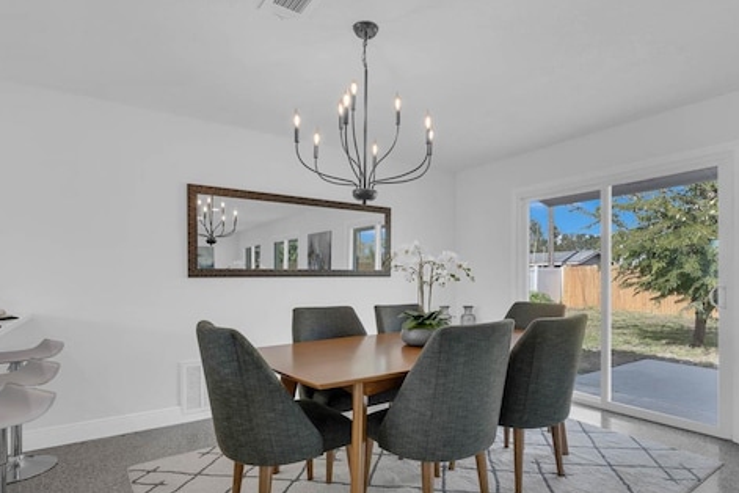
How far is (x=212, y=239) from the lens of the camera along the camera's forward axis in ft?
12.1

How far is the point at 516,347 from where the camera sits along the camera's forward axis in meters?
2.16

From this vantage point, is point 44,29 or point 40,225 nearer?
point 44,29

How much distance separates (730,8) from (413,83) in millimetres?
1630

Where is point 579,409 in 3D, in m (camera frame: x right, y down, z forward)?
(1.78, 1.38, 3.66)

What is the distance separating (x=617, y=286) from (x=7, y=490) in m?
4.12

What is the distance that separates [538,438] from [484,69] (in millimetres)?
2401

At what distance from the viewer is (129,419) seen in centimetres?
328

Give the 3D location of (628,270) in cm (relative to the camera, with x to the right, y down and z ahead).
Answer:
(210, 20, 356)

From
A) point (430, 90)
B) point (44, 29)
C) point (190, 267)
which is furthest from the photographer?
point (190, 267)

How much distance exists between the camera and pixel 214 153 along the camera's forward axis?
3.77m

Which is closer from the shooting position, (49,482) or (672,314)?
(49,482)

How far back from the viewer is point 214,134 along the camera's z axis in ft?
12.4

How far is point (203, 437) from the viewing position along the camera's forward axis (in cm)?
314

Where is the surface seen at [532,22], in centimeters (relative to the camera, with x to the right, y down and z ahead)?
(80, -107, 225)

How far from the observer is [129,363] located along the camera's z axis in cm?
333

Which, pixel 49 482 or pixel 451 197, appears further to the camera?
pixel 451 197

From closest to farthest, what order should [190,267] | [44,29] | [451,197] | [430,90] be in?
[44,29]
[430,90]
[190,267]
[451,197]

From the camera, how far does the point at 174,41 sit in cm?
254

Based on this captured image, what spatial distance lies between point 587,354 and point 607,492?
186cm

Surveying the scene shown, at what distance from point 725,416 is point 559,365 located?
1.72m

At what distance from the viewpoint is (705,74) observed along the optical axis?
2.71 metres

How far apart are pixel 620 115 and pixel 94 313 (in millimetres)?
4013
